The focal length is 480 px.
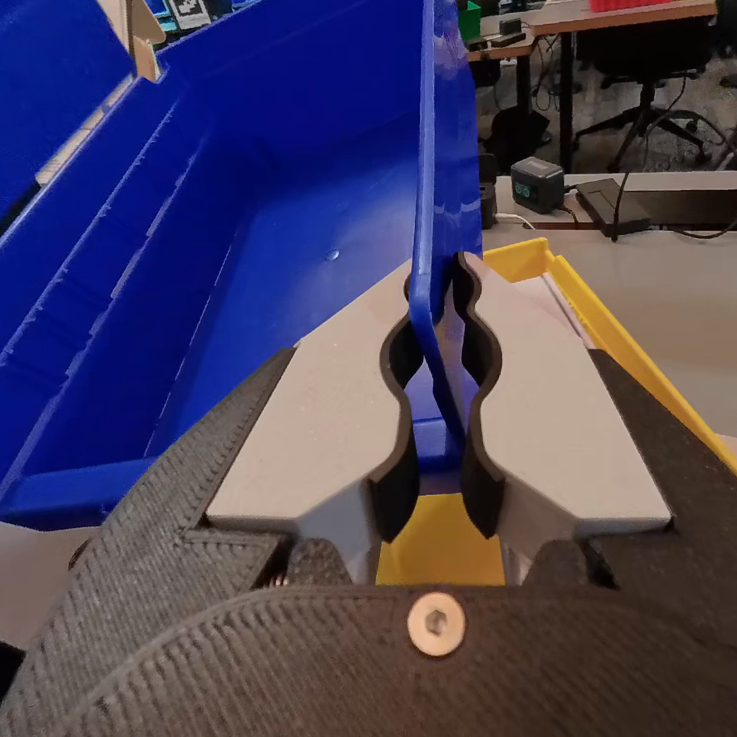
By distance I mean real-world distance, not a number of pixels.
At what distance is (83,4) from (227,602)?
0.547m

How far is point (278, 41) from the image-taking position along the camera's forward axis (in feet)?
0.988

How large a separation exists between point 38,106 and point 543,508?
19.11 inches

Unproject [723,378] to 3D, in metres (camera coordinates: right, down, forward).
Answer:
(0.315, 0.007, 0.382)

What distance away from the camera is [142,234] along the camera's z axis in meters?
0.289

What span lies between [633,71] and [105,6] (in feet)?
6.861

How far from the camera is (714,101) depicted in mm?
2397

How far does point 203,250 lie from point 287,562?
28.8 centimetres

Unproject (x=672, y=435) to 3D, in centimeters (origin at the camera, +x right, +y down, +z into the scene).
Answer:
(4.9, 1.0, 7.2)

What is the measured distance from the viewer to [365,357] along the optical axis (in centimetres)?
9.4

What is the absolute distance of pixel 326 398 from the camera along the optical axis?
0.285ft

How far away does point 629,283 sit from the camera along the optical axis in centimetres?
49.2

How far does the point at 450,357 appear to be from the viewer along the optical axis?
122 millimetres

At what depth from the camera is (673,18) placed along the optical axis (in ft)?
3.894

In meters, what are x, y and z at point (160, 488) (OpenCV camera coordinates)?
(-0.028, 0.016, 0.077)

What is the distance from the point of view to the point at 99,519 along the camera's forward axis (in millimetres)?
199
